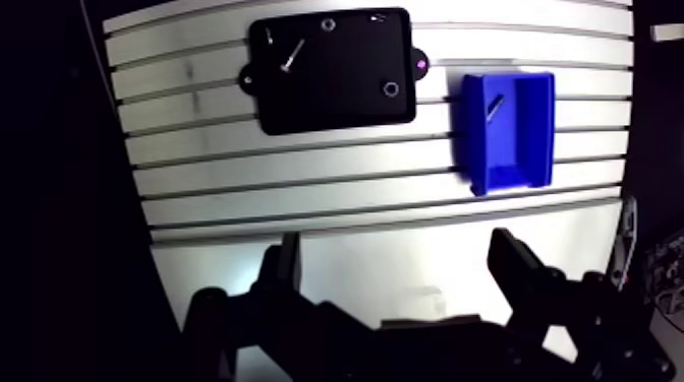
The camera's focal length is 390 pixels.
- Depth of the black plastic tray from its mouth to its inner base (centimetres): 1.1
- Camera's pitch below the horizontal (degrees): 69
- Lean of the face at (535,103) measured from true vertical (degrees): 6
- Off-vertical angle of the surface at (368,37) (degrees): 89
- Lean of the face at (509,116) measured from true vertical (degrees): 89
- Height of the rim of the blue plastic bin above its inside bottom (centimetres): 7.0
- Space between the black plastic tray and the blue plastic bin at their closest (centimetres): 5.0
